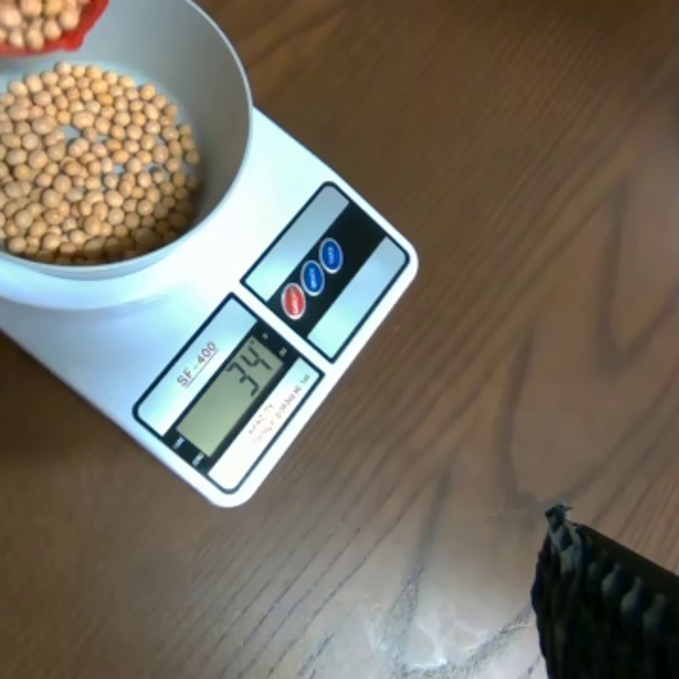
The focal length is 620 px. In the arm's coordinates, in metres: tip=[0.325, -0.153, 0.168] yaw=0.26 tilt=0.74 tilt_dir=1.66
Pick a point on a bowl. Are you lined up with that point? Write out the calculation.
Bowl: pixel (155, 40)
Where the gripper would land if it went straight down: (184, 526)
Gap right in the picture: about -0.024 m
Gap up in the picture: about 0.187 m
Picture right, in the arm's axes = (cos(yaw), sin(yaw)) = (cos(0.26), sin(0.26)) = (0.966, 0.257)
Picture up, in the arm's axes = (-sin(yaw), cos(yaw)) = (-0.257, 0.966)
Move = gap right * picture right + gap up * picture up = -0.024 * (0.966, 0.257) + 0.187 * (-0.257, 0.966) = (-0.071, 0.174) m
Goal = tip + move = (0.325, -0.153) + (-0.071, 0.174) = (0.254, 0.021) m
Length of the move = sqrt((-0.071)^2 + 0.174^2) = 0.188 m
Lined up (within 0.02 m)? 0.188 >= 0.02, so no
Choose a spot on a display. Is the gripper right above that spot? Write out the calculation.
Display: pixel (251, 368)
Where the gripper would land if it went straight down: (184, 526)
Gap right in the picture: about 0.025 m
Gap up in the picture: about 0.067 m
Picture right, in the arm's axes = (cos(yaw), sin(yaw)) = (cos(0.26), sin(0.26)) = (0.966, 0.257)
Picture up, in the arm's axes = (-sin(yaw), cos(yaw)) = (-0.257, 0.966)
Move = gap right * picture right + gap up * picture up = 0.025 * (0.966, 0.257) + 0.067 * (-0.257, 0.966) = (0.007, 0.071) m
Goal = tip + move = (0.325, -0.153) + (0.007, 0.071) = (0.332, -0.082) m
Length of the move = sqrt(0.007^2 + 0.071^2) = 0.071 m
Lined up (within 0.02 m)? 0.071 >= 0.02, so no
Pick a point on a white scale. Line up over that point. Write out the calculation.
White scale: pixel (214, 351)
Where the gripper would land if it went straight down: (184, 526)
Gap right in the picture: about 0.008 m
Gap up in the picture: about 0.073 m
Picture right, in the arm's axes = (cos(yaw), sin(yaw)) = (cos(0.26), sin(0.26)) = (0.966, 0.257)
Picture up, in the arm's axes = (-sin(yaw), cos(yaw)) = (-0.257, 0.966)
Move = gap right * picture right + gap up * picture up = 0.008 * (0.966, 0.257) + 0.073 * (-0.257, 0.966) = (-0.011, 0.073) m
Goal = tip + move = (0.325, -0.153) + (-0.011, 0.073) = (0.314, -0.080) m
Length of the move = sqrt((-0.011)^2 + 0.073^2) = 0.074 m
Lined up to begin with (within 0.02 m)? 0.074 >= 0.02, so no
